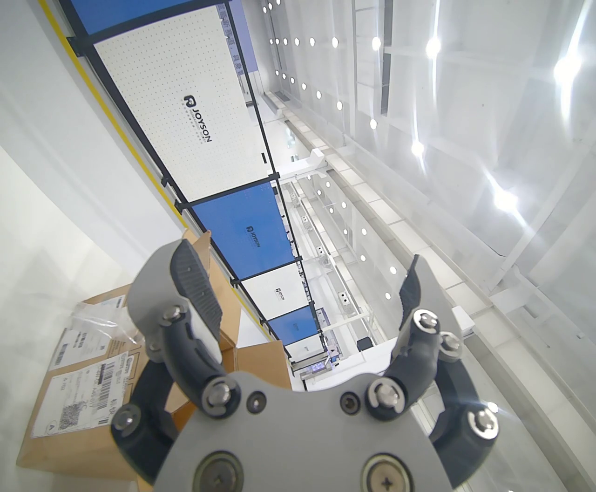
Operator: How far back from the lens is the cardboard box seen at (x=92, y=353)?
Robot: Roughly 0.28 m.
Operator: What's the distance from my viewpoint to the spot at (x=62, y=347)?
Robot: Looks like 0.30 m.
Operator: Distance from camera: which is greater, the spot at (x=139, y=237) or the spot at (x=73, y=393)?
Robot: The spot at (x=139, y=237), by depth.
